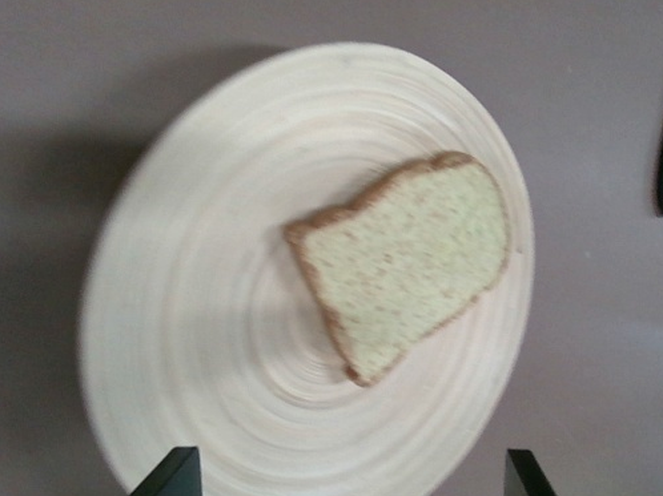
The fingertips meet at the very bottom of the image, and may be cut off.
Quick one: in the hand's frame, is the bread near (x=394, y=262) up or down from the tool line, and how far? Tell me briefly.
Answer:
Move the gripper 0.062 m up.
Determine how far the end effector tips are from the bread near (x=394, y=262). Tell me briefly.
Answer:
Distance from the fingertips to the bread near (x=394, y=262): 0.171 m.
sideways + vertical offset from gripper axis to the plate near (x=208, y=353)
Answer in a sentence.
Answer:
In its own frame, the gripper should go toward the plate by 0.083 m to the left and 0.017 m up.
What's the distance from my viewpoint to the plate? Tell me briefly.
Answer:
The plate sits 0.273 m from the camera.
